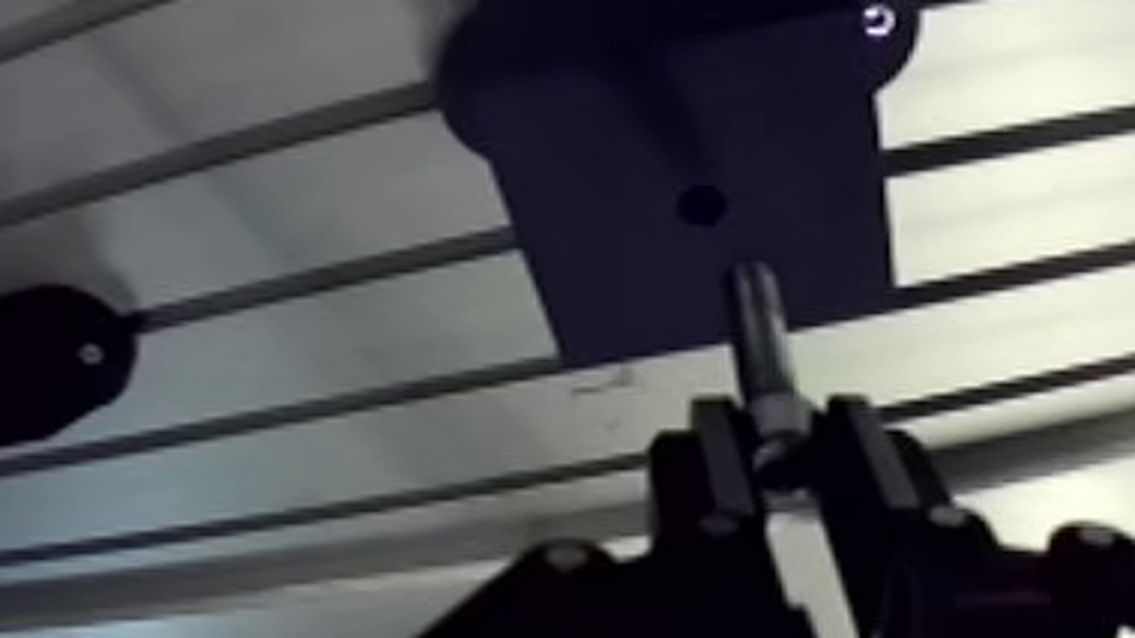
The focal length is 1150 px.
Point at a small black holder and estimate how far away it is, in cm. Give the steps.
Pixel: (678, 46)
Opposite edges: (493, 163), (881, 85)
Size in pixels = √((881 − 493)² + (163 − 85)²) = 396 px
Actual size ≈ 7.5 cm
Distance from the camera = focal length × actual size ÷ size in pixels = 1150 × 7.5 ÷ 396 = 21.8 cm
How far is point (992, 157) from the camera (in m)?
0.300
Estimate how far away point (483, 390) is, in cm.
35.9
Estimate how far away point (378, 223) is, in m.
0.314
